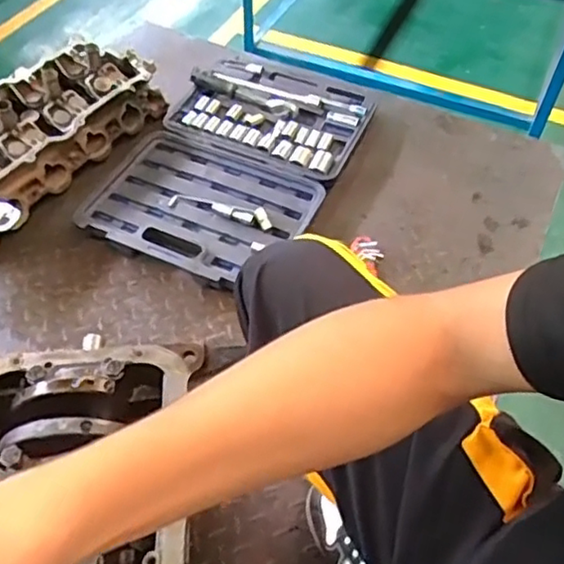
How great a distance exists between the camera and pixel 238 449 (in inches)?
10.81

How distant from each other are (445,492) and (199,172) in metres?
0.767

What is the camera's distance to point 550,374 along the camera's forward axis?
316 mm

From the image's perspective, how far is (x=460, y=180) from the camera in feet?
3.768

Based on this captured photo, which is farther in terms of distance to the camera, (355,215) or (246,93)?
(246,93)

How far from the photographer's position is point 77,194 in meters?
1.149

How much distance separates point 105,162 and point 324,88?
461 millimetres

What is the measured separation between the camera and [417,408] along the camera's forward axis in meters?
0.344

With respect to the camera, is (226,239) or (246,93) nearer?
(226,239)

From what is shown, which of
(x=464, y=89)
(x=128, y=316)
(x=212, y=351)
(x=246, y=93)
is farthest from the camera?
(x=464, y=89)

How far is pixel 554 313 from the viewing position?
11.85 inches

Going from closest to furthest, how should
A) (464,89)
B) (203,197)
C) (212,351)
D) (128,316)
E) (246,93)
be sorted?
(212,351) → (128,316) → (203,197) → (246,93) → (464,89)

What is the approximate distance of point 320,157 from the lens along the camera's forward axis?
1138 mm

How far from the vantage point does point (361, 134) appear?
1.177 meters

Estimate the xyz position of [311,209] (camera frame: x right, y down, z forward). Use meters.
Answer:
(0.051, -0.128, 1.093)

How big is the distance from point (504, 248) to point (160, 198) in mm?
604

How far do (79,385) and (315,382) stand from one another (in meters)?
0.381

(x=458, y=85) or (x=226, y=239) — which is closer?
(x=226, y=239)

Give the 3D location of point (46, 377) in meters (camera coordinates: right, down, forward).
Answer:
(-0.238, 0.095, 0.640)

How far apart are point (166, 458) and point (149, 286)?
0.793 m

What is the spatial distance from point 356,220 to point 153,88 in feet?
1.752

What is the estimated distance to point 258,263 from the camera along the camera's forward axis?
0.562 metres

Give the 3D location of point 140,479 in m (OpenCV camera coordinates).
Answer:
(-0.054, 0.075, 0.244)
